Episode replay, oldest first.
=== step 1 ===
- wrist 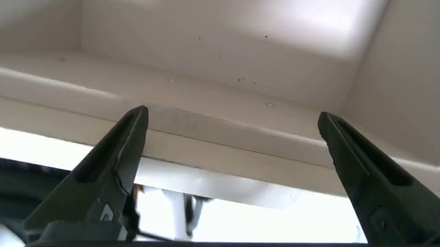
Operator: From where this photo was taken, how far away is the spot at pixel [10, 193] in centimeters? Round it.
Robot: 47
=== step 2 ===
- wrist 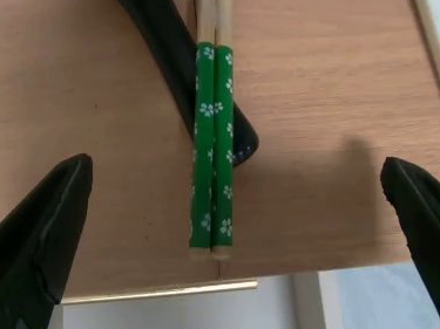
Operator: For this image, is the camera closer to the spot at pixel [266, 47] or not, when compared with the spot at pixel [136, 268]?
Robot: No.
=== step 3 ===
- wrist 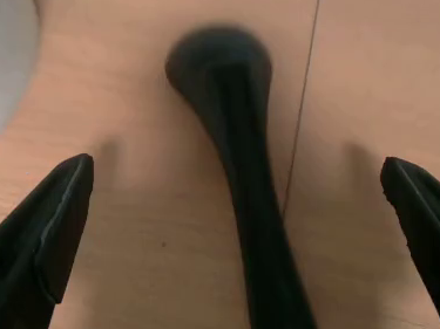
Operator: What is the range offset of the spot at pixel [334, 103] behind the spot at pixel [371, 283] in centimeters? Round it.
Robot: 3
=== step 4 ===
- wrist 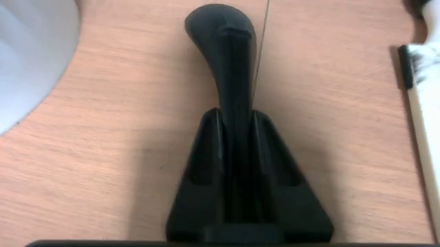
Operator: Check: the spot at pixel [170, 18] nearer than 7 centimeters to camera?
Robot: No.
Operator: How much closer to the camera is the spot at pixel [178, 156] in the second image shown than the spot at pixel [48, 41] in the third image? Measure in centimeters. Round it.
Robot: 3
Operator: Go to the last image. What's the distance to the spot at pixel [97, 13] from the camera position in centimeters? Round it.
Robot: 16
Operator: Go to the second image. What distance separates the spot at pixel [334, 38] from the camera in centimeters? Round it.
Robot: 16
